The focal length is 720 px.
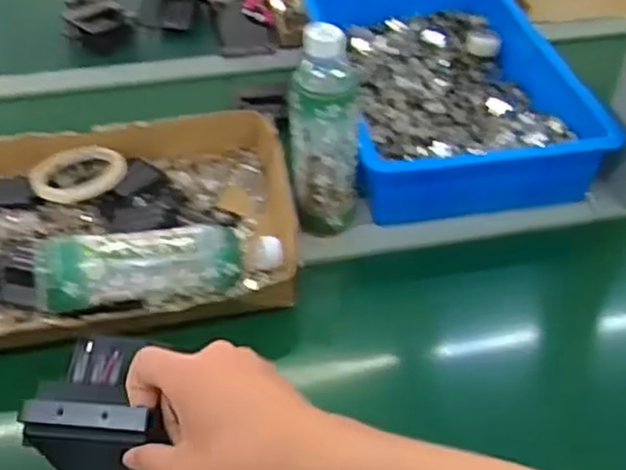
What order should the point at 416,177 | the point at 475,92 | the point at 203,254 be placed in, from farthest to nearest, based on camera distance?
the point at 475,92 > the point at 416,177 > the point at 203,254

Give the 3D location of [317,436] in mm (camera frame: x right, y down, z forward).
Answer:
(3, 115, 410)

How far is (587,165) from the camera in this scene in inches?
30.14

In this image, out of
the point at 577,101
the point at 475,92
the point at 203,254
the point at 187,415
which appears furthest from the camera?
the point at 475,92

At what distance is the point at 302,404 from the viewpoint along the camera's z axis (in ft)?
1.391

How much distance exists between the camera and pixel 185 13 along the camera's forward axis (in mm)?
1078

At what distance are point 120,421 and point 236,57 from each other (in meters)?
0.691

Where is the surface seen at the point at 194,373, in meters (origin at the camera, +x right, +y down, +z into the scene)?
(-0.074, 0.086, 0.448)

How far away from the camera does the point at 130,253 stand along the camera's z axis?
635 millimetres

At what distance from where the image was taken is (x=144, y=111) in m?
1.084

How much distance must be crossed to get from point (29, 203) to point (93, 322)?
0.222 metres

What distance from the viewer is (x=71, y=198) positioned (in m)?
0.790

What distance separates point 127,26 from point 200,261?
0.575 meters

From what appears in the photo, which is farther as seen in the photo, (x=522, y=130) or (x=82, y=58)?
(x=82, y=58)

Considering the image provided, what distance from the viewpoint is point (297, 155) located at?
27.94 inches

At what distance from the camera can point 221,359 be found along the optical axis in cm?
45.1

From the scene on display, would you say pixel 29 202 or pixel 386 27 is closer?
pixel 29 202

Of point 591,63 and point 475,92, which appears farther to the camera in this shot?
point 591,63

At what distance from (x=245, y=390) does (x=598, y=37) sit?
86.1 cm

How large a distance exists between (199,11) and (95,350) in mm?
706

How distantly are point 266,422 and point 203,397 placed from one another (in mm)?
45

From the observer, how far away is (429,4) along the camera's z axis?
1.037 metres

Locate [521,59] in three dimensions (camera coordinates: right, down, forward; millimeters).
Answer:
(269, -227, 922)
